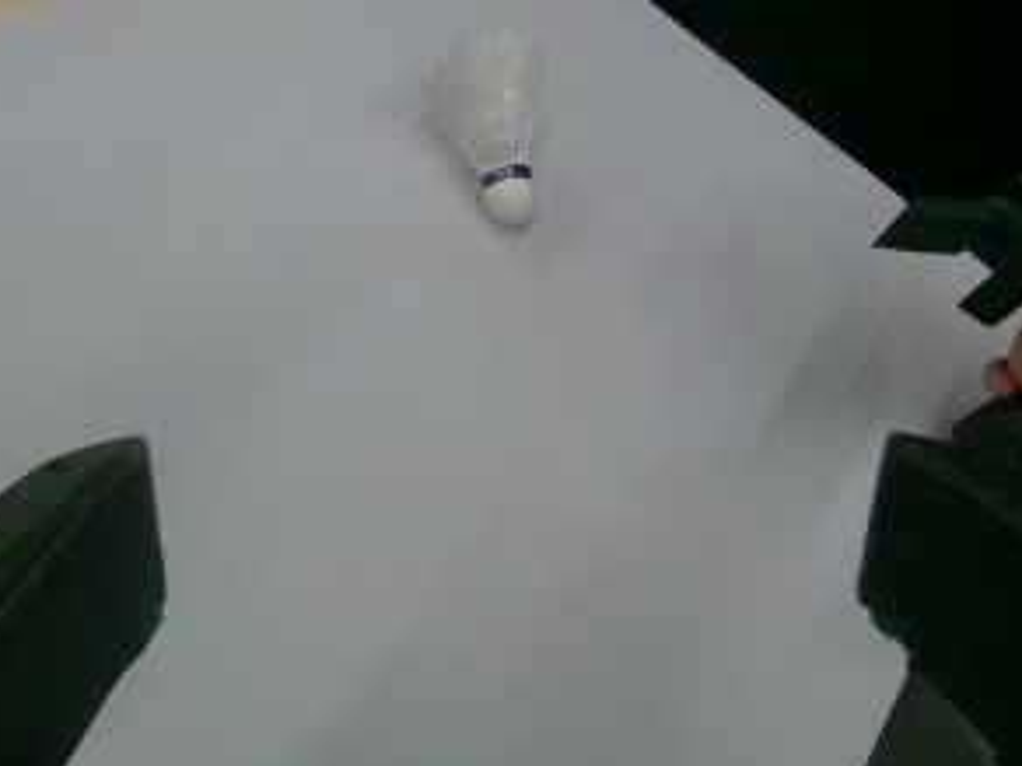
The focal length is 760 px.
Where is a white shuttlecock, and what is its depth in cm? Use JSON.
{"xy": [481, 78], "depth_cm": 35.2}
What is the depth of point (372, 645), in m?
0.273
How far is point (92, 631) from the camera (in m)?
0.077
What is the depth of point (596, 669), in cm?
29.2
